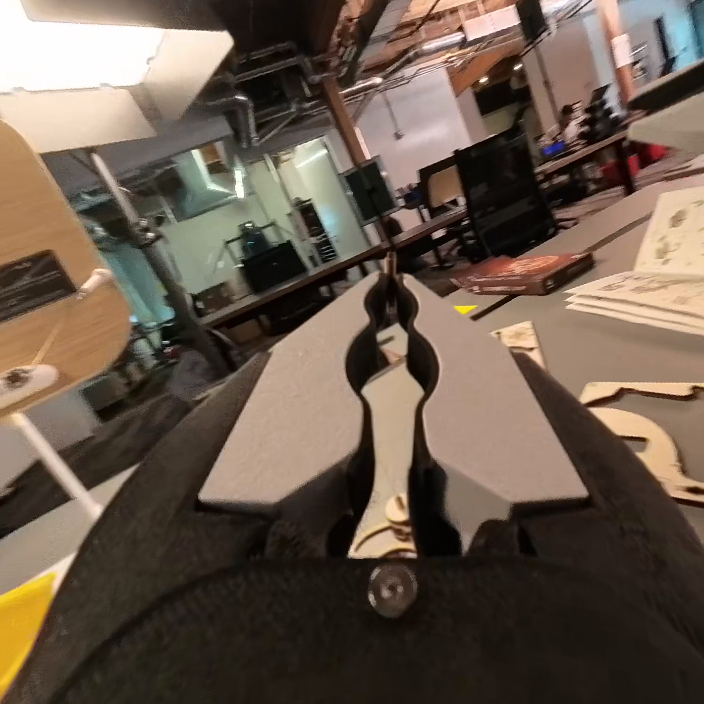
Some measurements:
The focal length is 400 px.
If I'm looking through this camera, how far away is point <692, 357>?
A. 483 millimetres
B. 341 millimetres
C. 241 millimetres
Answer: C. 241 millimetres
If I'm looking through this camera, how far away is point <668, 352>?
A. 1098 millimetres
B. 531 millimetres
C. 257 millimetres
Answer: C. 257 millimetres
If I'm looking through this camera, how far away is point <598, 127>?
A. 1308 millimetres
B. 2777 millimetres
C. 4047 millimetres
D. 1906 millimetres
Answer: B. 2777 millimetres
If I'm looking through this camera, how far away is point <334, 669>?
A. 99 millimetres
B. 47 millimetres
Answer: B. 47 millimetres
